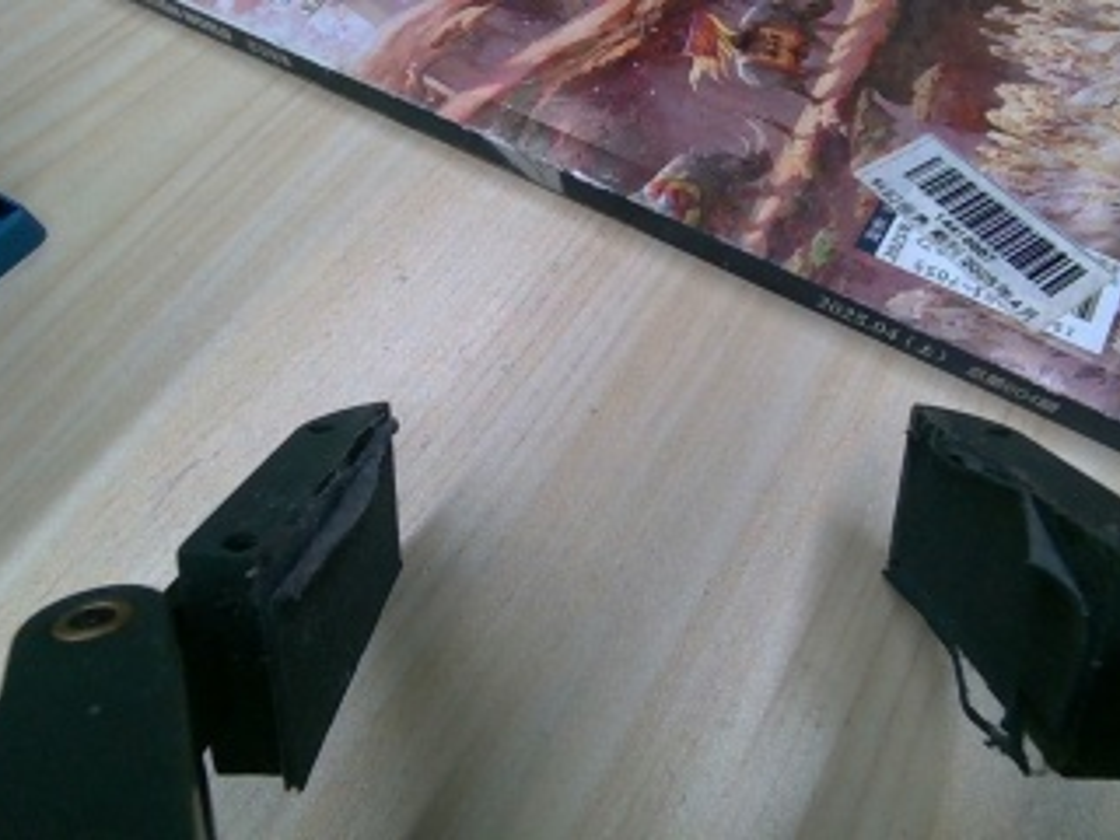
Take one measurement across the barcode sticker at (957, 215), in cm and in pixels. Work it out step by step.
Real size ≈ 4.0 cm
Edge pixels: (880, 158), (1076, 305)
Apparent size = √((1076 - 880)² + (305 - 158)²) = 245 px
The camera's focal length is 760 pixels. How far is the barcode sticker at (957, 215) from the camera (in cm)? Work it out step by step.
Depth = focal length · real size / apparent size = 760 · 4.0 / 245 = 12.4 cm
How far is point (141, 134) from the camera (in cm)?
14.6
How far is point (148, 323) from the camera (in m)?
0.124
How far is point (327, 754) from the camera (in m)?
0.093
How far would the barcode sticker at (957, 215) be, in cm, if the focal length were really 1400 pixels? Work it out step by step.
Depth = focal length · real size / apparent size = 1400 · 4.0 / 245 = 22.9 cm
